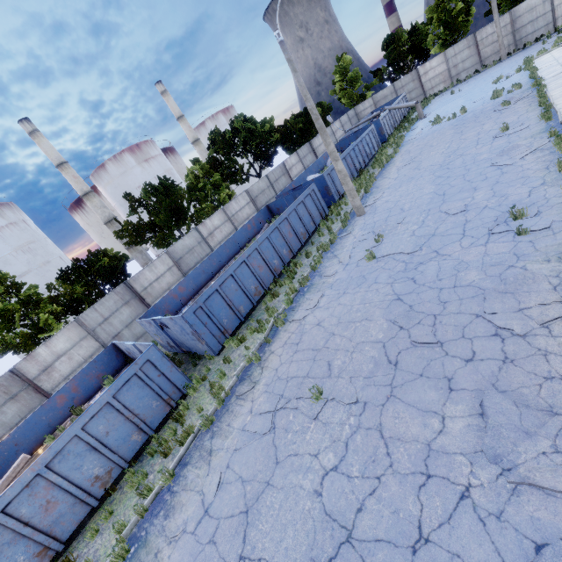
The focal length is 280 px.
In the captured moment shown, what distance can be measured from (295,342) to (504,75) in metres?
29.6

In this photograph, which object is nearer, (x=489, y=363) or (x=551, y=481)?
(x=551, y=481)

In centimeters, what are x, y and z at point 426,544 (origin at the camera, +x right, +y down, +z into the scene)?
(200, 363, 387)

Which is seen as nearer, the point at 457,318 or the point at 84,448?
the point at 457,318

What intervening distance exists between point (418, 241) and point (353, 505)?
840 cm

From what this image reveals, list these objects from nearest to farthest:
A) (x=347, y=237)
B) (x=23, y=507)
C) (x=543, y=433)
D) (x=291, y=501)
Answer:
(x=543, y=433) < (x=291, y=501) < (x=23, y=507) < (x=347, y=237)

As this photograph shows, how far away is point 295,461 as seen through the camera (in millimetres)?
5859

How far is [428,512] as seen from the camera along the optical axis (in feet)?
13.5

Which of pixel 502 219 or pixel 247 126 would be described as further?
pixel 247 126

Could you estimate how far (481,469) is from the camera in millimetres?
4195

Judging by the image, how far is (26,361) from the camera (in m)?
12.1

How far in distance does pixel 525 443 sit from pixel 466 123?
20960 mm

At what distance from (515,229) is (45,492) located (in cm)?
1415

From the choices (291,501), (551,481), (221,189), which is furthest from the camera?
(221,189)

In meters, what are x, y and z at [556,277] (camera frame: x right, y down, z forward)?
(5.94, -0.07, 6.07)

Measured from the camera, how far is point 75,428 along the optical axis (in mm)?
7516

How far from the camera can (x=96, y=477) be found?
7.74m

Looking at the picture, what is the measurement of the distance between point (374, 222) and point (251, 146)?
19662mm

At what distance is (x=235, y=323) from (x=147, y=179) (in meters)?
45.5

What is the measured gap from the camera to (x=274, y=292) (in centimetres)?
1245

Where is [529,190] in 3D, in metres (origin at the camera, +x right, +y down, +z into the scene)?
(8.02, -2.93, 9.05)

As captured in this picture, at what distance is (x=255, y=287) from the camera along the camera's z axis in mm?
12805

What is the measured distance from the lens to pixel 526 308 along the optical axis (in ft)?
19.2
